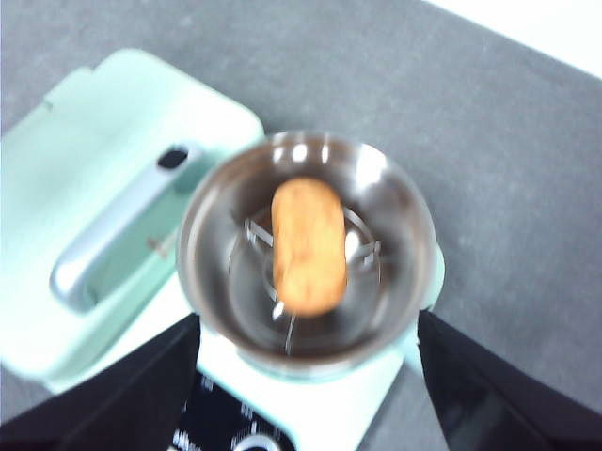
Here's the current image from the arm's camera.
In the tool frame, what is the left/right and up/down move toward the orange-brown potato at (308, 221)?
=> left by 0.1 cm / down by 2.1 cm
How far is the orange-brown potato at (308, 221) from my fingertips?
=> 14.3 cm
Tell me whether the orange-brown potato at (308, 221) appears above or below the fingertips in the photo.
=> above
